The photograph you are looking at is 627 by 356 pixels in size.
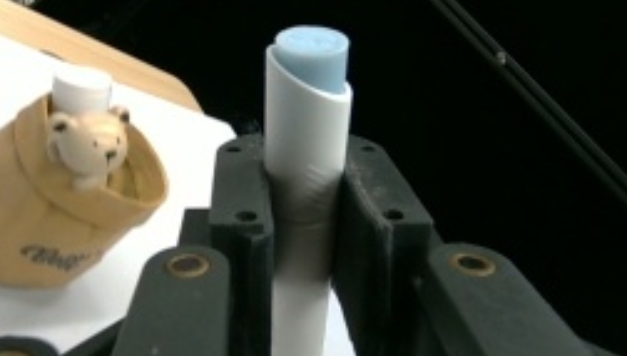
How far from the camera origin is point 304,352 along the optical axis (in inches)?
4.63

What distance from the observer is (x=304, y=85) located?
8.6cm

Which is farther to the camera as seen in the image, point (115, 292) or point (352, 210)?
point (115, 292)

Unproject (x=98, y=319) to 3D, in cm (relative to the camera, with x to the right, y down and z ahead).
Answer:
(-11.6, 7.7, 28.5)

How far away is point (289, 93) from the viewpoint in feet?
0.286

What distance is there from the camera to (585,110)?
1.097 meters

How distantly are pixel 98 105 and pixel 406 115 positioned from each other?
105.7 centimetres

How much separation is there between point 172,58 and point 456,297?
141.4cm

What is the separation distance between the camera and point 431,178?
1.208m

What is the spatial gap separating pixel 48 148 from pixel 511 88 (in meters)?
1.078

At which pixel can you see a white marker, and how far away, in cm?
[302, 205], 9.6 cm

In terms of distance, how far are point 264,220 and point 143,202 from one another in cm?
19.5

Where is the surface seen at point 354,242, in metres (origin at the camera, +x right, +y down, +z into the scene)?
(0.006, 0.010, 0.090)

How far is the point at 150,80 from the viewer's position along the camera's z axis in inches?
23.93

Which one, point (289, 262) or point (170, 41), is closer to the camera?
point (289, 262)

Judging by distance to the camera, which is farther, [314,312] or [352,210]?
[314,312]

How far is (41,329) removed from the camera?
0.248 metres

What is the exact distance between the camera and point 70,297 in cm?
27.6
